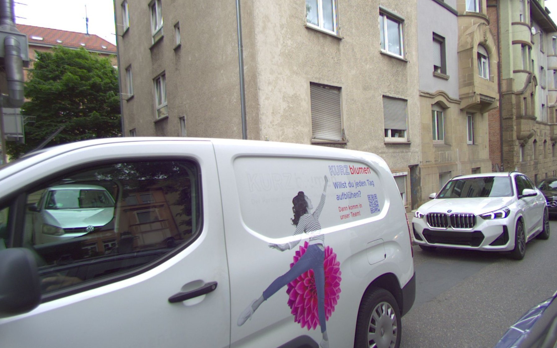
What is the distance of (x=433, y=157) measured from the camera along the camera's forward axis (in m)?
14.0

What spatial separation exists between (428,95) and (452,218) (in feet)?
29.4

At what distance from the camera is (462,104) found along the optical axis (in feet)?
53.0

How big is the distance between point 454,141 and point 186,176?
16.7 metres

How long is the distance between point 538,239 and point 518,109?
19508 mm

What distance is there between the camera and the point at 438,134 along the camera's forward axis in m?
14.9

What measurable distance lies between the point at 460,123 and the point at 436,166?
12.8ft

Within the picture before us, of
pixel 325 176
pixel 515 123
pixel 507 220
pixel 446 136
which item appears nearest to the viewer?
pixel 325 176

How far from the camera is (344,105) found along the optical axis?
9921 mm

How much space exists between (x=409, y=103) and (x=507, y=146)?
48.5 ft

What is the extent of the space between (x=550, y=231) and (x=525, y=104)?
19455mm

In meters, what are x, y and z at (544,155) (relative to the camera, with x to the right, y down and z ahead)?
(23.33, -1.61, 27.94)

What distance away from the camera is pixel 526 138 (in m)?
24.0

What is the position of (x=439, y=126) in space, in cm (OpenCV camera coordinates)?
(842, -242, 1656)

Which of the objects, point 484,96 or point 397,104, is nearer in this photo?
point 397,104

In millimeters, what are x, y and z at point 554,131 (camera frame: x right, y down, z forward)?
(26507, -3931, 30594)

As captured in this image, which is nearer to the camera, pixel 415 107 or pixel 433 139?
pixel 415 107

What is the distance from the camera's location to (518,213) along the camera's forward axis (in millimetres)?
5694

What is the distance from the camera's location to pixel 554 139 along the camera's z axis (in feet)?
101

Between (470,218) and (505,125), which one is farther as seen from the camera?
(505,125)

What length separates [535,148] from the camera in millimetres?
25644

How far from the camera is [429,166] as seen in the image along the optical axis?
1353 cm

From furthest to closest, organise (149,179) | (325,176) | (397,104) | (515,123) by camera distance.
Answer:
(515,123), (397,104), (325,176), (149,179)
